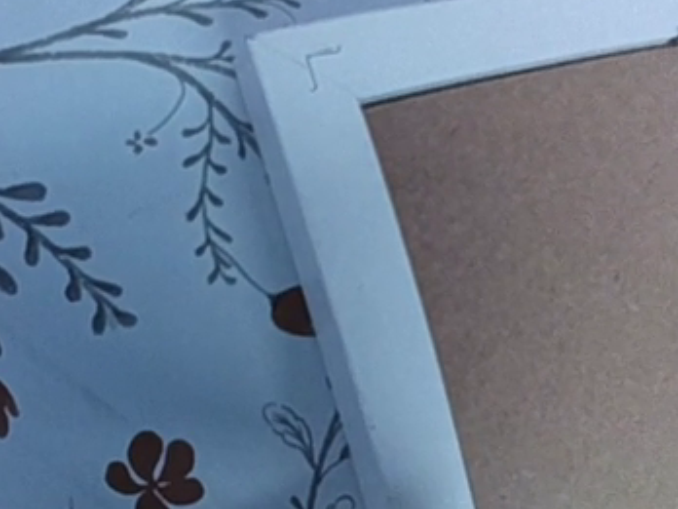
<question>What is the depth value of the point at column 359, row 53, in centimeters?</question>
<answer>The point at column 359, row 53 appears at a camera distance of 10.9 centimeters.</answer>
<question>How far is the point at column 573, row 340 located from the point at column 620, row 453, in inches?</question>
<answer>The estimated distance from the point at column 620, row 453 to the point at column 573, row 340 is 1.1 inches.</answer>
